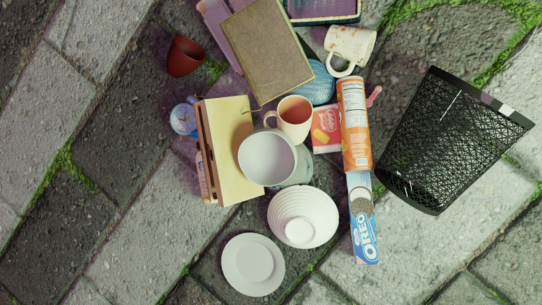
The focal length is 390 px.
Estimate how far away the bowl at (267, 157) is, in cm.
88.7
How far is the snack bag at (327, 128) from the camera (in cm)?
92.5
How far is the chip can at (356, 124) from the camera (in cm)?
86.9
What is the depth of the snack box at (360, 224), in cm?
91.8
